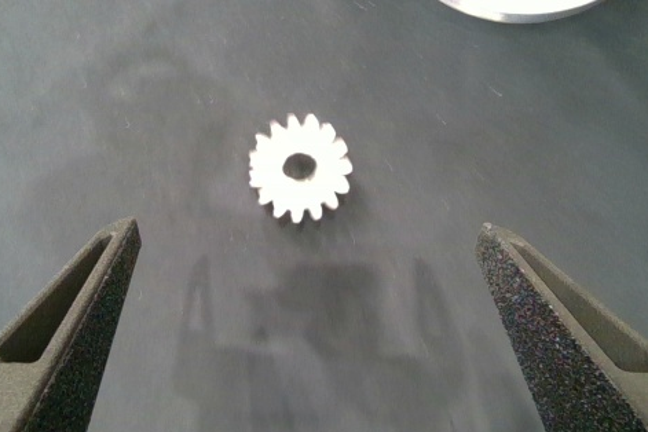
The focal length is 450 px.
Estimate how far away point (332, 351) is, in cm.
21.1
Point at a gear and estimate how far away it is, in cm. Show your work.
Position in the image: (300, 164)
Endpoints: (251, 168), (351, 168)
Size in pixels = 351 − 251 = 100 px
Actual size ≈ 4.3 cm
Depth = focal length × actual size ÷ size in pixels = 450 × 4.3 ÷ 100 = 19.4 cm
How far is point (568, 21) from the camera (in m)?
0.219
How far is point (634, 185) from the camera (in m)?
0.213
